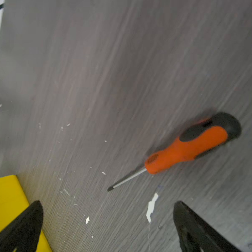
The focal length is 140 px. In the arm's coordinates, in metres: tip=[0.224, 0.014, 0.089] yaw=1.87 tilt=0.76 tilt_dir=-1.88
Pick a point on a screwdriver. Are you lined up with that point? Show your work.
Screwdriver: pixel (187, 146)
Where the gripper would land if lowered straight down: (150, 172)
Gap right in the picture: about 0.036 m
Gap up in the picture: about 0.031 m
Picture right, in the arm's axes = (cos(yaw), sin(yaw)) = (cos(1.87), sin(1.87)) = (-0.295, 0.956)
Picture up, in the arm's axes = (-sin(yaw), cos(yaw)) = (-0.956, -0.295)
Move = gap right * picture right + gap up * picture up = 0.036 * (-0.295, 0.956) + 0.031 * (-0.956, -0.295) = (-0.040, 0.025) m
Target = tip + move = (0.224, 0.014) + (-0.040, 0.025) = (0.184, 0.039) m
Distance to move = sqrt((-0.040)^2 + 0.025^2) = 0.047 m
Lined up (within 0.02 m)? 0.047 >= 0.02, so no
